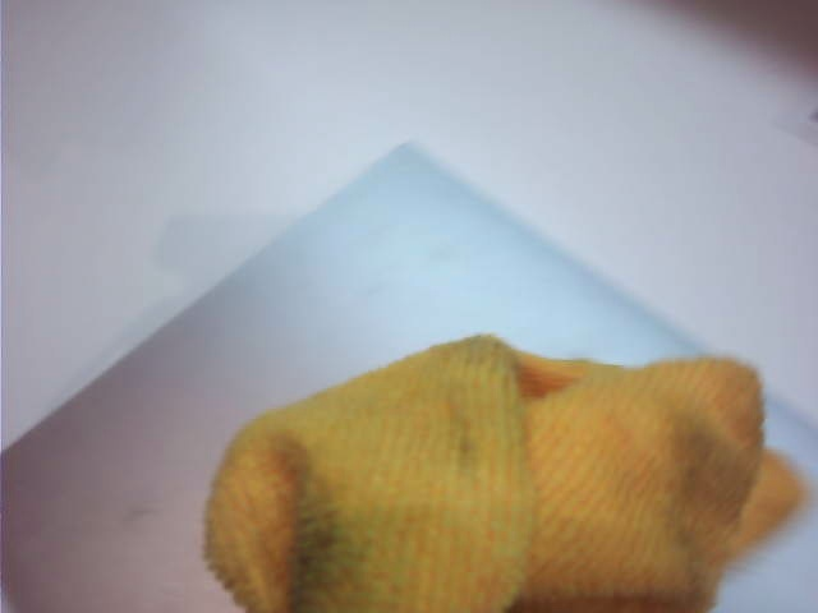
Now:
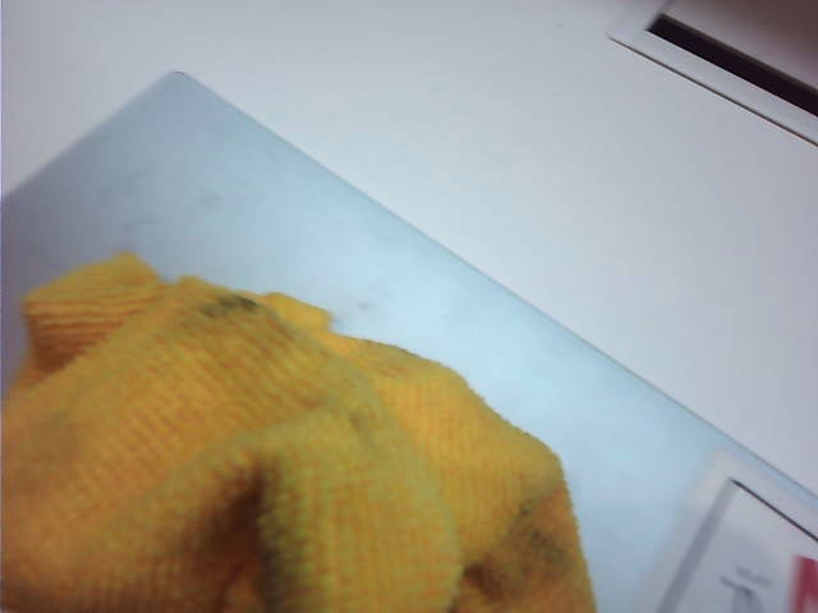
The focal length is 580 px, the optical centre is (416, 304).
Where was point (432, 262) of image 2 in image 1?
[611, 319]
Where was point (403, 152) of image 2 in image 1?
[575, 217]
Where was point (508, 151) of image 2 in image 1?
[671, 221]
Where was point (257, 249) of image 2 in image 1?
[462, 298]
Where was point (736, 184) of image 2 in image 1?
out of view
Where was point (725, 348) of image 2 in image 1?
out of view
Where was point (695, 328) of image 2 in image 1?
out of view
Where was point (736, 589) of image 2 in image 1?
out of view
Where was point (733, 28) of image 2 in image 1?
out of view
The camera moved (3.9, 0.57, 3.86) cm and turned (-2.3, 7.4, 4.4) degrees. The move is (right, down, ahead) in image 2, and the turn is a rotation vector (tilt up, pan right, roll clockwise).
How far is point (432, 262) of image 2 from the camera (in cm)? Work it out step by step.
Same point in image 1: (611, 319)
Lens distortion: small
Without the rotation = (611, 319) rotated by (2.3, -7.4, -4.4) degrees = (530, 284)
Disparity in x = 530 - 432 = 98 px
Pixels from centre = 530 - 416 = 114 px
Depth = (focal length · move right - pixels from centre · move ahead) / disparity = (580 · 3.9 - 114 · 3.86) / 98 = (2262 - 440.04) / 98 = 1821.96 / 98 = 18.6 cm
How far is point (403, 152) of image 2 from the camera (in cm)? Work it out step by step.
Same point in image 1: (575, 217)
Lens distortion: small
Without the rotation = (575, 217) rotated by (2.3, -7.4, -4.4) degrees = (490, 187)
Disparity in x = 490 - 403 = 87 px
Pixels from centre = 490 - 416 = 74 px
Depth = (focal length · move right - pixels from centre · move ahead) / disparity = (580 · 3.9 - 74 · 3.86) / 87 = (2262 - 285.64) / 87 = 1976.36 / 87 = 22.7 cm
